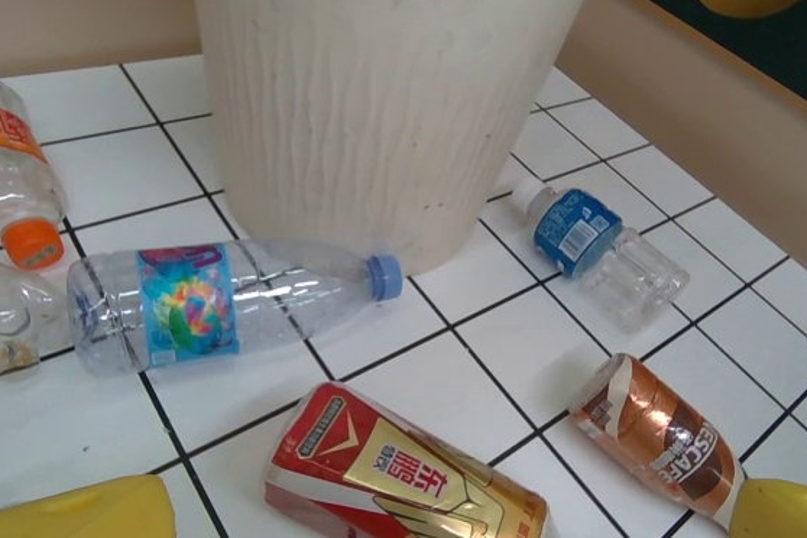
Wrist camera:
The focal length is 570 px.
Suppose the brown bottle @ (664, 441) is slid to the right in the camera's view while the gripper stays still. Relative to the gripper, is the brown bottle @ (664, 441) moving away from it or toward it?

away from it

In a swap of the red-and-gold bottle @ (420, 504) and the blue-label bottle @ (217, 302), is the red-and-gold bottle @ (420, 504)'s trip across the image toward the left or right?

left

In a mirror-image copy of the picture, is the brown bottle @ (664, 441) farther right than the red-and-gold bottle @ (420, 504)?

no

Pulling a blind down over this picture from the top, which disappears first: the red-and-gold bottle @ (420, 504) or the blue-label bottle @ (217, 302)?

the blue-label bottle

